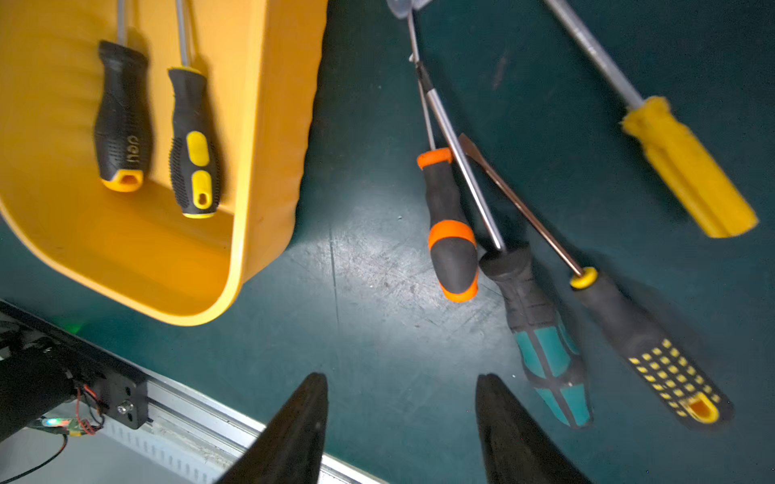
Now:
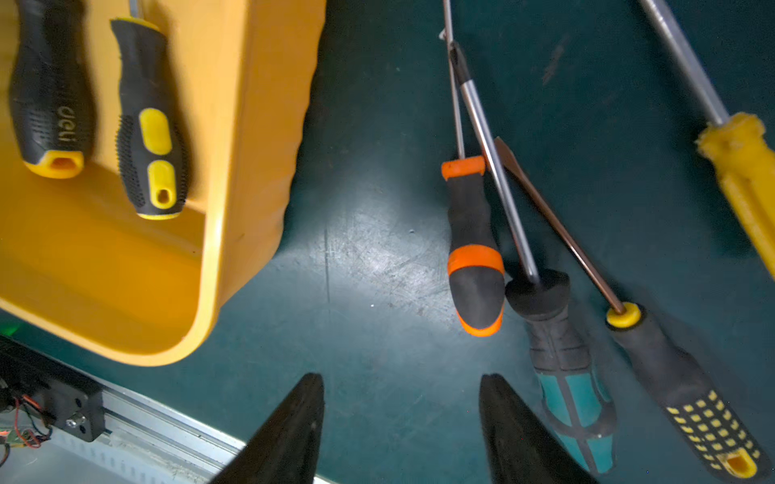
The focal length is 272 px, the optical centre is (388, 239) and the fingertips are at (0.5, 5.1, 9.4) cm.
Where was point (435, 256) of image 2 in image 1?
[420, 238]
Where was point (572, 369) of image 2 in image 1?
[539, 323]
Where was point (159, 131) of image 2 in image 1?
[200, 148]
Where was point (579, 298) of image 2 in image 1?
[545, 266]
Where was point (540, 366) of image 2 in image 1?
[513, 325]
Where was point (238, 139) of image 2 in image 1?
[258, 140]
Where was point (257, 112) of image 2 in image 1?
[271, 122]
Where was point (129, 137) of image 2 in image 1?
[179, 154]
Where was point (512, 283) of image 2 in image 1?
[486, 255]
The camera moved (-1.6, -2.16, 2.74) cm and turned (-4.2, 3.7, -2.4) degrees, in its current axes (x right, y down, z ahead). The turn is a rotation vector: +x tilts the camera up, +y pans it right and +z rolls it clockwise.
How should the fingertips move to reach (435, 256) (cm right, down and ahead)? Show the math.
In image 1: (420, 238)
Lens distortion: small
Without the rotation = (420, 238) rotated by (4.2, -3.7, 2.4) degrees = (403, 219)
Disparity in y = 219 - 256 = -37 px
Pixels from centre = 219 - 239 = -20 px
Depth = (focal length * move down - pixels from centre * move ahead) / disparity = (272 * (-2.16) - (-20) * 2.74) / (-37) = (-587.52 - (-54.8)) / (-37) = -532.72 / (-37) = 14.4 cm
Right of the camera = (x - centre x) * depth / focal length = (435 - 388) * 14.4 / 272 = 2.5 cm
Down from the camera = (y - centre y) * depth / focal length = (256 - 239) * 14.4 / 272 = 0.9 cm
Offset = (right, down, depth) - fingertips = (2.5, 0.9, 14.4) - (0.5, 5.1, 9.4) = (2.0, -4.2, 5.0) cm
Between the fingers? no
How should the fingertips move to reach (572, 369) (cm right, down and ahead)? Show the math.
In image 1: (539, 323)
Lens distortion: small
Without the rotation = (539, 323) rotated by (4.2, -3.7, 2.4) degrees = (511, 305)
Disparity in y = 305 - 369 = -64 px
Pixels from centre = 305 - 239 = 66 px
Depth = (focal length * move down - pixels from centre * move ahead) / disparity = (272 * (-2.16) - 66 * 2.74) / (-64) = (-587.52 - 180.84) / (-64) = -768.36 / (-64) = 12.0 cm
Right of the camera: about 8.1 cm
Down from the camera: about 5.4 cm
Offset = (right, down, depth) - fingertips = (8.1, 5.4, 12.0) - (0.5, 5.1, 9.4) = (7.6, 0.3, 2.6) cm
Between the fingers? no
